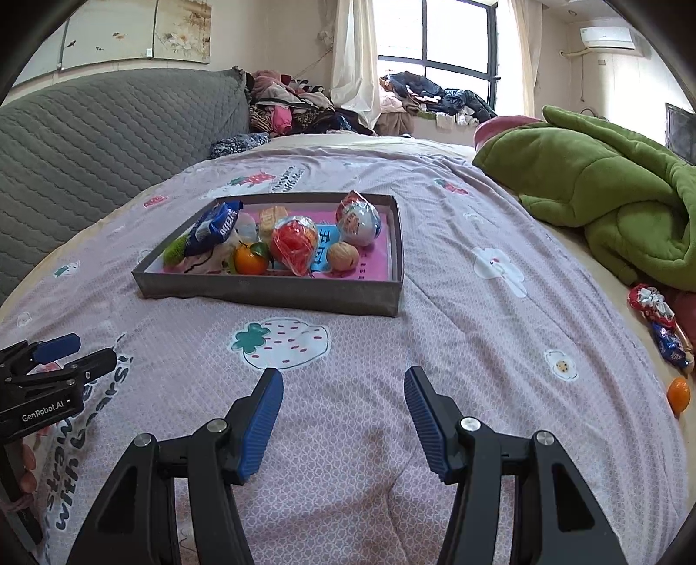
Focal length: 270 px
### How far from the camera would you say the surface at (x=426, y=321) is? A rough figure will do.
8 in

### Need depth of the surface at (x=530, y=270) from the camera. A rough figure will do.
11 in

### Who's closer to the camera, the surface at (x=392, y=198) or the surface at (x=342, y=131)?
The surface at (x=392, y=198)

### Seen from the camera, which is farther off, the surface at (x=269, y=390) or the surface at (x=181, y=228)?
The surface at (x=181, y=228)

